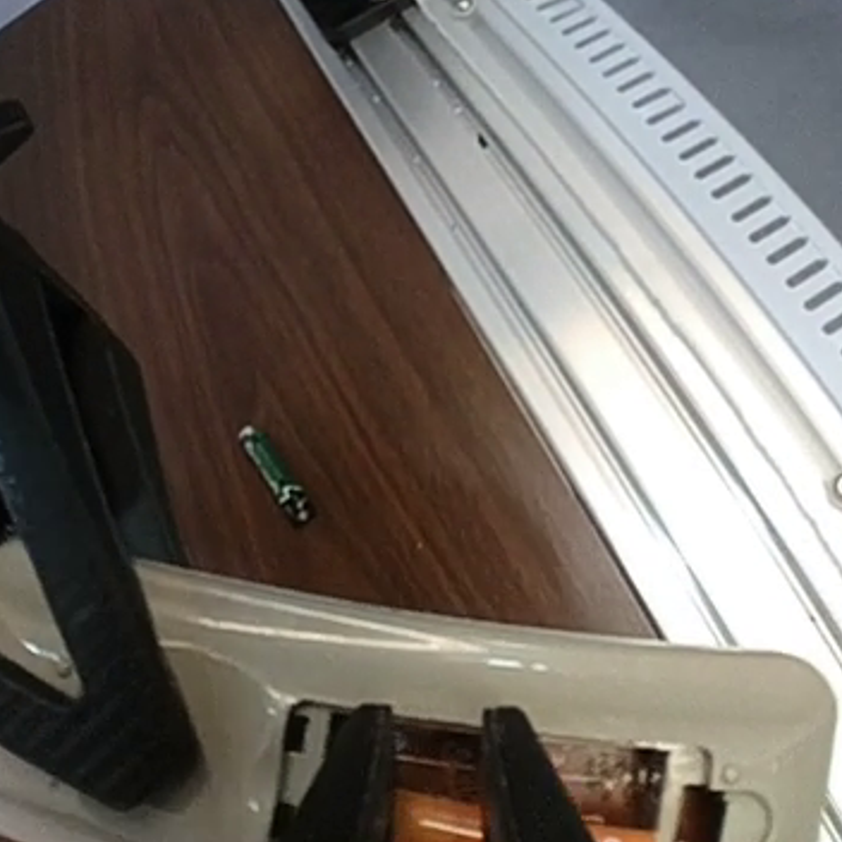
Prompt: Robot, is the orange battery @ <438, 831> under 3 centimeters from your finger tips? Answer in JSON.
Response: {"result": true}

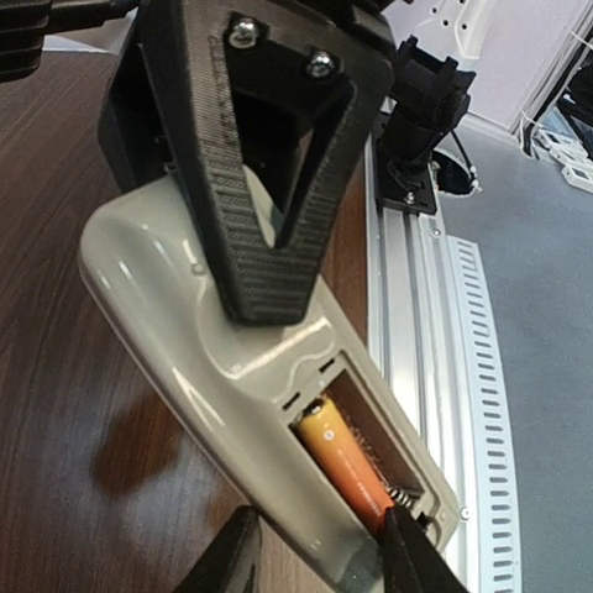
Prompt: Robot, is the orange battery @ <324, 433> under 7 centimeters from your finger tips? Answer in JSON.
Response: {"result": true}

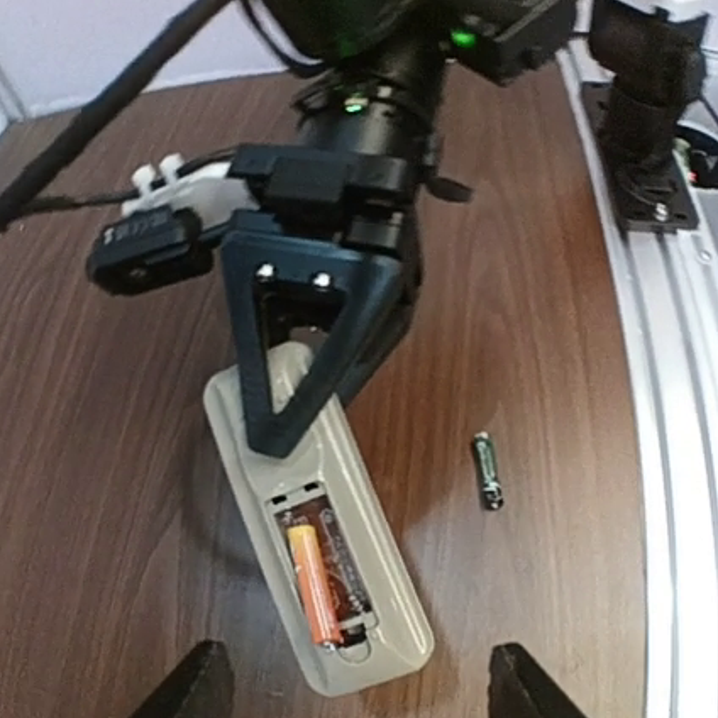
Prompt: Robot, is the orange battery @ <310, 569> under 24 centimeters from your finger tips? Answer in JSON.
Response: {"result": true}

